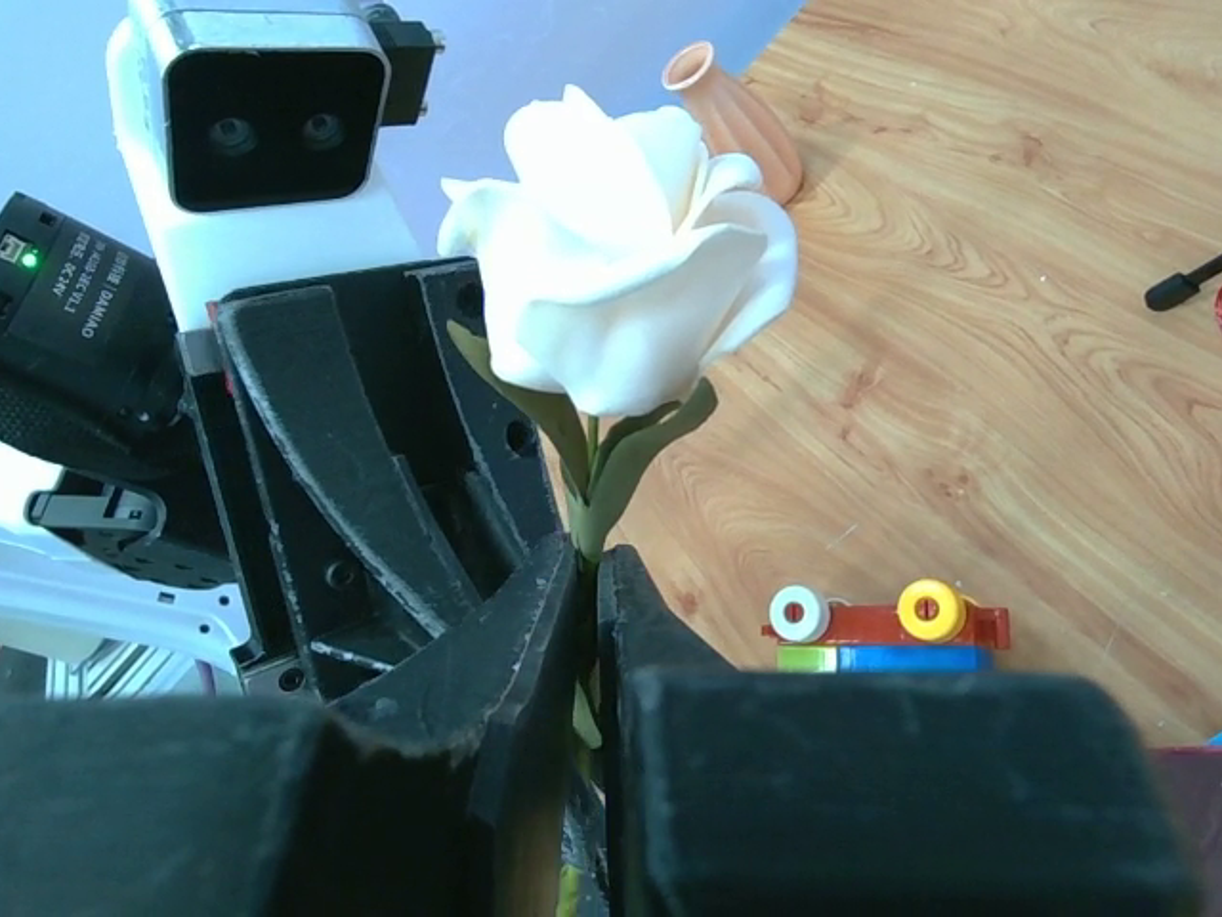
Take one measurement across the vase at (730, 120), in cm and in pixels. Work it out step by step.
True size ≈ 13.1 cm
Endpoints: (672, 57), (797, 192)
Size in pixels = √((797 - 672)² + (192 - 57)²) = 184 px
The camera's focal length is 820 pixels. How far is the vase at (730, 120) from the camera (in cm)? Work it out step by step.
Distance from the camera = focal length · true size / size in pixels = 820 · 13.1 / 184 = 58.4 cm
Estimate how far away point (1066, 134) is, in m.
0.493
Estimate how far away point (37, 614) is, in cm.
41.6
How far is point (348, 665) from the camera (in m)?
0.174
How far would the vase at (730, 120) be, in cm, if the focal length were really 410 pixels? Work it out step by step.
Distance from the camera = focal length · true size / size in pixels = 410 · 13.1 / 184 = 29.2 cm
